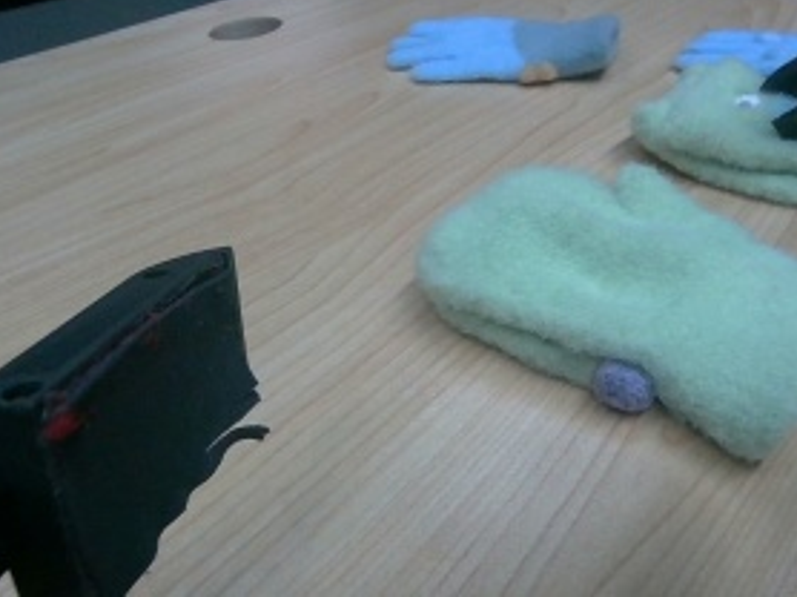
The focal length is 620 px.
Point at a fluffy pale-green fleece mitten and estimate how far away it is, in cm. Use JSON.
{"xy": [580, 271], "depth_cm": 17.2}
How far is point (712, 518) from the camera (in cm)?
13.5
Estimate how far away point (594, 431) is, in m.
0.15
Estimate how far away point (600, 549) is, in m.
0.13
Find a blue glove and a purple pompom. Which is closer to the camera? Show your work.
Blue glove: at (508, 50), depth ~ 33.7 cm
Purple pompom: at (623, 386), depth ~ 15.1 cm
Depths: 15.1 < 33.7
Closer: purple pompom
